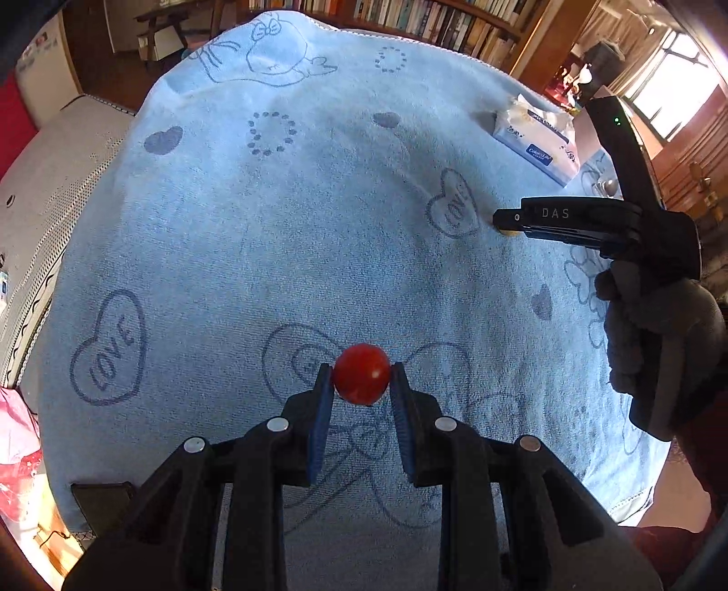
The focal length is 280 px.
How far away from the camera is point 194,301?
162 mm

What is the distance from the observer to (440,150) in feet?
0.844

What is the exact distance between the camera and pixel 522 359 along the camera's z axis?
206 mm

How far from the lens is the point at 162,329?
14.6 centimetres

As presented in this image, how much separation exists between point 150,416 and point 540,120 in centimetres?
49.9

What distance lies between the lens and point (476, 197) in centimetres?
24.8

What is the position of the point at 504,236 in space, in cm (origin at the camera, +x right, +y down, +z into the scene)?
(13.9, -6.2, 24.2)

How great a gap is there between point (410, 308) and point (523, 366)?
0.371 ft

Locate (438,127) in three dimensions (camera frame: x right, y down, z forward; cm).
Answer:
(8.9, -20.0, 27.1)

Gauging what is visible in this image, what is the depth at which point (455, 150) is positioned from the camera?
10.34 inches

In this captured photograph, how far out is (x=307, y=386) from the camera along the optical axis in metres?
0.173

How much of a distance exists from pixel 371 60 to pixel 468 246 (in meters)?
0.318

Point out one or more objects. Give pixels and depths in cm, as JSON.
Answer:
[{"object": "red cherry tomato", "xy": [362, 373], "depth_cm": 11.0}, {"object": "blue tablecloth", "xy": [273, 227], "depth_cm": 19.9}]

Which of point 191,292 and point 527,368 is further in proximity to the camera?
point 527,368

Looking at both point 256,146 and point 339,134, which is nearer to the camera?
point 256,146

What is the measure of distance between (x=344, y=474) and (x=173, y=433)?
114 mm

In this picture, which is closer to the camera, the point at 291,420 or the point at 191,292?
the point at 291,420

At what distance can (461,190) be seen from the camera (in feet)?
0.807
